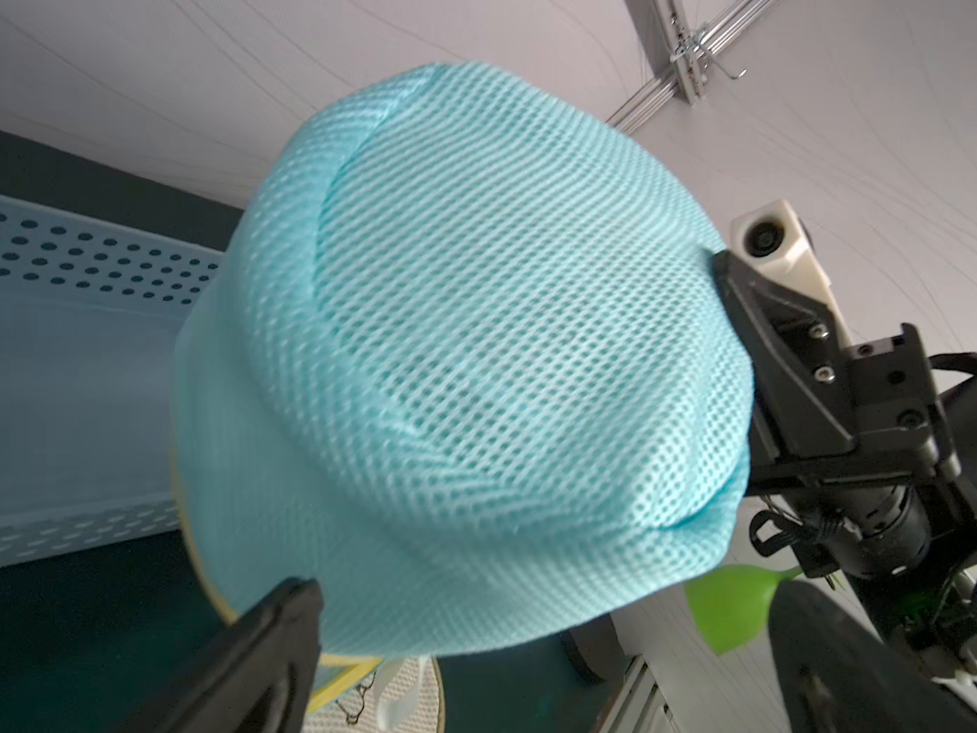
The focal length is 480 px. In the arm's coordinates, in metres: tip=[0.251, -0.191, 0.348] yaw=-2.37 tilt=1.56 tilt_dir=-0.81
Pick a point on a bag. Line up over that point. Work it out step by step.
Bag: at (477, 369)
Going straight down, the gripper lands: below the image
Offset right in the image ≈ -0.035 m
Offset up in the image ≈ 0.030 m
Image right, in the arm's axes = (cos(yaw), sin(yaw)) = (cos(-2.37), sin(-2.37)) = (-0.717, -0.697)
Image up, in the arm's axes = (-sin(yaw), cos(yaw)) = (0.697, -0.717)
Move = offset right * image right + offset up * image up = -0.035 * (-0.717, -0.697) + 0.030 * (0.697, -0.717) = (0.046, 0.003) m
Target = tip + move = (0.251, -0.191) + (0.046, 0.003) = (0.297, -0.188) m
Distance to move = sqrt(0.046^2 + 0.003^2) = 0.046 m
Lined up before moving (within 0.02 m)? 0.046 >= 0.02, so no
